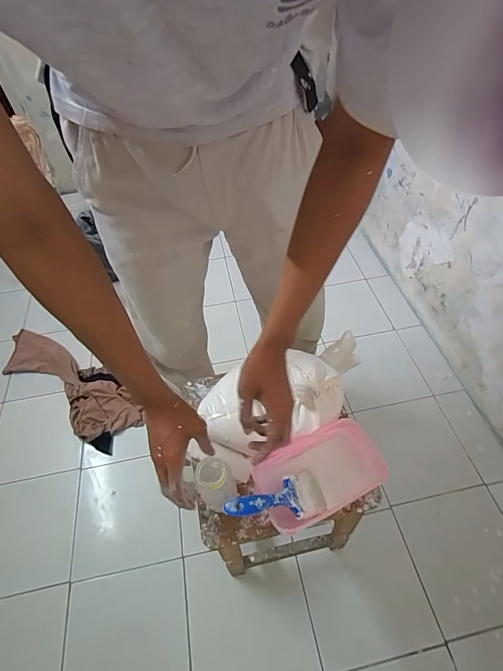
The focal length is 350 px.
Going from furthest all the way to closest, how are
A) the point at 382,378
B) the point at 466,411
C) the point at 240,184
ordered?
the point at 382,378 → the point at 466,411 → the point at 240,184

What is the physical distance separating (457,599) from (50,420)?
1.414m

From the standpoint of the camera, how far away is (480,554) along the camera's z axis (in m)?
0.945

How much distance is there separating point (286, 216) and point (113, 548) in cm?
101.8

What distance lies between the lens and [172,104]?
11.56 inches

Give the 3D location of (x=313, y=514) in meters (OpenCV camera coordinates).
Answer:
(0.091, 0.263, 0.512)

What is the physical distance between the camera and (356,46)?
246 mm

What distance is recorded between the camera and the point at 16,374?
1.334 m

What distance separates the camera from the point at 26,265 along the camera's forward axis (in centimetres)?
31.9

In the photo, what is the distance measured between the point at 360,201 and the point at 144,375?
329 millimetres

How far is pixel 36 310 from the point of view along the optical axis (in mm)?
1519

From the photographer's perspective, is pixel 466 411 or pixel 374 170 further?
pixel 466 411

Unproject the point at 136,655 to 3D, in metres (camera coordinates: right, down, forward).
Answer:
(-0.281, 0.781, 0.849)

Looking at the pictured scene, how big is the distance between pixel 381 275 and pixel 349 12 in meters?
1.447

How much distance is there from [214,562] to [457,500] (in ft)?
2.379

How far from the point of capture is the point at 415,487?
3.429ft

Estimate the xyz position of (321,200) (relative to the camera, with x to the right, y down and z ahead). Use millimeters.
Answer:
(74, -143, 368)

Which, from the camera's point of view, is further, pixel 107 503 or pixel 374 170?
pixel 107 503

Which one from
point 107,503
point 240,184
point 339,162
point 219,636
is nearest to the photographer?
point 339,162

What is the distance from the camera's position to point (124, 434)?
117.1 cm

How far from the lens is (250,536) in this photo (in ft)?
1.749

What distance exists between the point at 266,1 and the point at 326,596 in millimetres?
1135

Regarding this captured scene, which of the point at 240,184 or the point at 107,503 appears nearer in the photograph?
the point at 240,184
